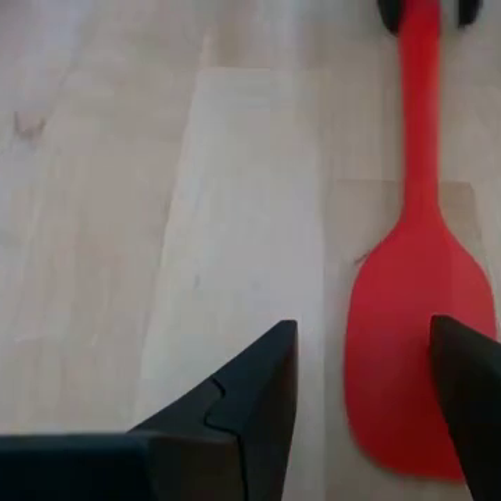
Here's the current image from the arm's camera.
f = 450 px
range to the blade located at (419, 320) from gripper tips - 0.8 inches.
